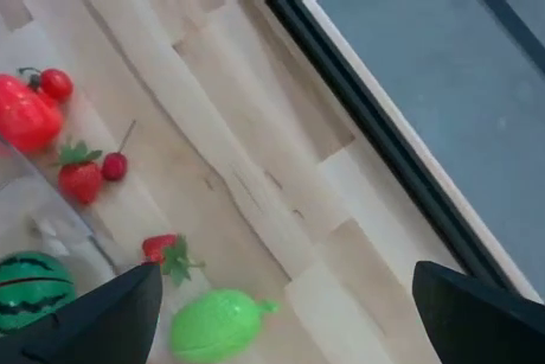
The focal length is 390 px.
How wide do my fingers need to spread to hold the green fruit at (218, 321) in mm? No need to be exact. Tell me briefly. 45 millimeters wide.
Let's figure out how wide the red strawberry at (81, 182) is. Report lengths in mm. No need to be exact. Tell me briefly. The red strawberry at (81, 182): about 32 millimeters.
Need to know how long the green fruit at (218, 321) is before moving on. Report lengths in mm. No need to be exact. Tell me briefly. It measures roughly 69 millimeters.
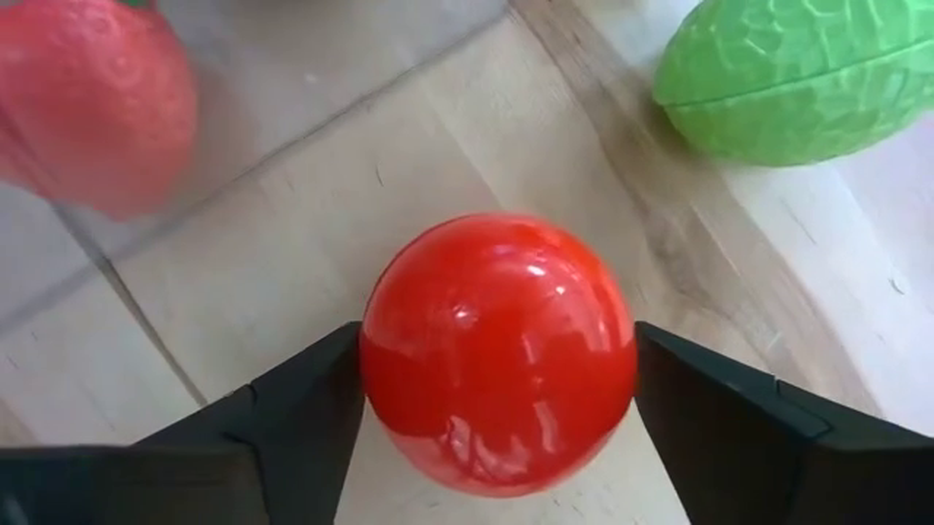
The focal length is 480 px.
How wide do my fingers need to spread to hold the shiny red ball-shaped fruit at (498, 343) in mm? No need to be exact. Tell me briefly. 49 millimeters wide.
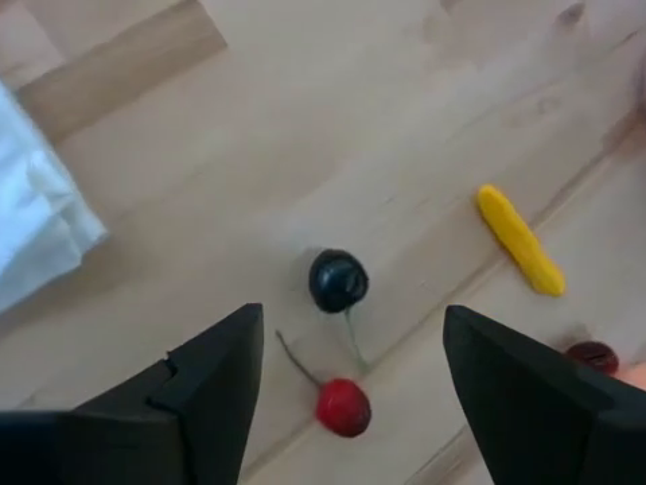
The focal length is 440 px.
How wide do my fingers need to spread to hold the small dark round fruit at (337, 274) in mm? No need to be exact. Tell me briefly. 22 millimeters wide.
